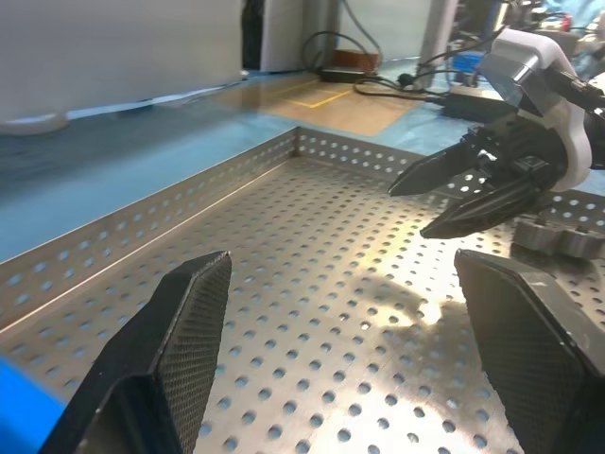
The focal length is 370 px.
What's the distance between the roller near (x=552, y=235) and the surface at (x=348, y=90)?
0.677 metres

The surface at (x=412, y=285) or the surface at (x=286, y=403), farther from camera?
the surface at (x=412, y=285)

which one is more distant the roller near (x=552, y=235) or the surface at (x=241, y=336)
the roller near (x=552, y=235)

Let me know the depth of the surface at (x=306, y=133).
0.478 metres

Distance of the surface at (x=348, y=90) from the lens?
0.885 metres

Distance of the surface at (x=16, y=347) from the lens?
0.205 metres

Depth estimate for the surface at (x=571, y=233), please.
0.303 metres

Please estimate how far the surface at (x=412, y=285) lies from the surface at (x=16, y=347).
0.256 metres

